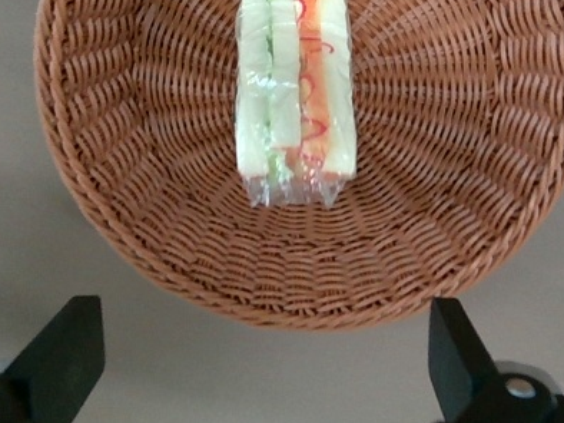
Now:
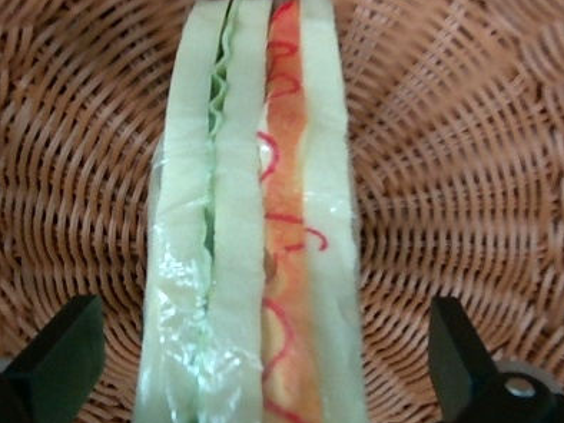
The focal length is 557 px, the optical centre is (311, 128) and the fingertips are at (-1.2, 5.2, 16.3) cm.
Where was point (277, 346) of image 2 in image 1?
[307, 93]
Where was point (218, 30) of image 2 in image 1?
out of view
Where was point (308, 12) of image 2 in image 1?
out of view
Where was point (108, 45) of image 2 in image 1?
out of view
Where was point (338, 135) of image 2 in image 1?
out of view
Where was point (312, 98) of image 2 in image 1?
out of view
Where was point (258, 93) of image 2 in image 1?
out of view
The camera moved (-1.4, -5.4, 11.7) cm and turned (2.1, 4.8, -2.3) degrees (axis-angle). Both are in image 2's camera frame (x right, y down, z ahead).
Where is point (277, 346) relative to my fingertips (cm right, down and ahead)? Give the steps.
Match in image 1: (307, 93)
Lens distortion: small
Corrected for the turn = (307, 93) rotated by (-2.1, -4.8, 2.3) degrees = (261, 112)
Shift in y = 112 - 346 = -234 px
Pixels from centre = 112 - 128 = -16 px
Depth = (focal length * move down - pixels from centre * move ahead) / shift = (557 * (-5.4) - (-16) * 11.7) / (-234) = (-3007.8 - (-187.2)) / (-234) = -2820.6 / (-234) = 12.1 cm
Right of the camera = (x - centre x) * depth / focal length = (277 - 311) * 12.1 / 557 = -0.7 cm
Down from the camera = (y - centre y) * depth / focal length = (346 - 128) * 12.1 / 557 = 4.7 cm
Offset = (right, down, depth) - fingertips = (-0.7, 4.7, 12.1) - (-1.2, 5.2, 16.3) = (0.5, -0.5, -4.2) cm
Between the fingers? maybe
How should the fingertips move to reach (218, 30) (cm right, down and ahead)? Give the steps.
Match in image 1: out of view, so can't triangulate
Depth by eye ≈ 17.3 cm
Right of the camera = (x - centre x) * depth / focal length = (218 - 311) * 17.3 / 557 = -2.9 cm
Down from the camera = (y - centre y) * depth / focal length = (30 - 128) * 17.3 / 557 = -3.0 cm
Offset = (right, down, depth) - fingertips = (-2.9, -3.0, 17.3) - (-1.2, 5.2, 16.3) = (-1.7, -8.2, 1.0) cm
Between the fingers? no
